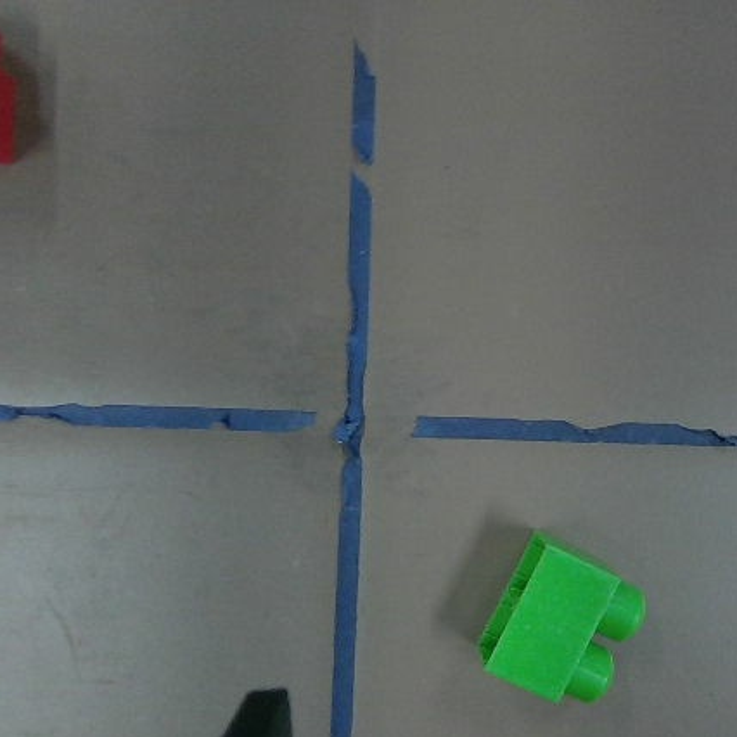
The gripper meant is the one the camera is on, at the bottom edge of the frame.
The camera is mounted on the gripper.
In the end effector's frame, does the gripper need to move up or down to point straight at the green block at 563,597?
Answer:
down
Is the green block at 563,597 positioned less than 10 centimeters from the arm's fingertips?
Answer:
no
